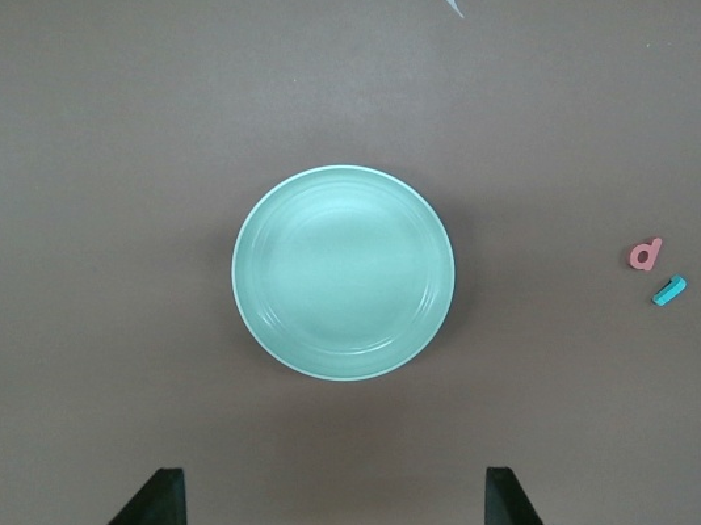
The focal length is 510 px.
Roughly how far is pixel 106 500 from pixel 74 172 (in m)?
0.340

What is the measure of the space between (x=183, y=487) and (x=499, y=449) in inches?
17.16

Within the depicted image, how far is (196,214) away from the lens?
0.466 meters

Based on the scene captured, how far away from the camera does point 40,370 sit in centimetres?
50.1

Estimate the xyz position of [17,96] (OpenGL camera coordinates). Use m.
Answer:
(-0.283, 0.141, -0.446)

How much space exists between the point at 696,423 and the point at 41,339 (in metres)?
0.666

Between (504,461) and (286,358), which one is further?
(504,461)

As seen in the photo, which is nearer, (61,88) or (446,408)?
(61,88)

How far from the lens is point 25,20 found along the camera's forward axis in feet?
1.422

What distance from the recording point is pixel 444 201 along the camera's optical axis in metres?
0.462

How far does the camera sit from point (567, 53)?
43.3 cm

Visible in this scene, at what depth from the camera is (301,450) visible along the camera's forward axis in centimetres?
51.7

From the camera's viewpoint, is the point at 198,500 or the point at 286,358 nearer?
the point at 286,358

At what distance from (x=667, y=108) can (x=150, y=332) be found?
516mm

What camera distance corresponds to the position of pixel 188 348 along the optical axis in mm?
494

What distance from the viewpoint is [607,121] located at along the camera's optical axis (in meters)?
0.445

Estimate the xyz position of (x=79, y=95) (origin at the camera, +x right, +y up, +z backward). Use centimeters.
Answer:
(-23.1, 14.2, -44.6)

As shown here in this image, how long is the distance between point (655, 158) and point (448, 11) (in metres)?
0.226

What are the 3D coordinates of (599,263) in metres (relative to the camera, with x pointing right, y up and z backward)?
(0.236, -0.001, -0.472)

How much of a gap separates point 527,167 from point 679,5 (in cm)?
17.8

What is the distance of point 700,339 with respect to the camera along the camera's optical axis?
0.488 m
